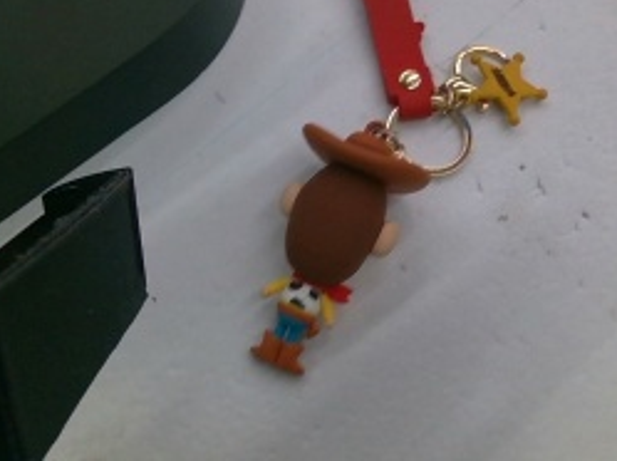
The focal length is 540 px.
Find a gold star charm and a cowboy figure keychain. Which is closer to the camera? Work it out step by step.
Gold star charm: pixel (504, 87), depth ≈ 19.3 cm
Cowboy figure keychain: pixel (340, 229), depth ≈ 15.0 cm
Depths: 15.0 < 19.3
Answer: cowboy figure keychain
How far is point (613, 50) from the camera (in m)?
0.206
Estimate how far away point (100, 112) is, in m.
0.174
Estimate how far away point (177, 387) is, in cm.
15.5
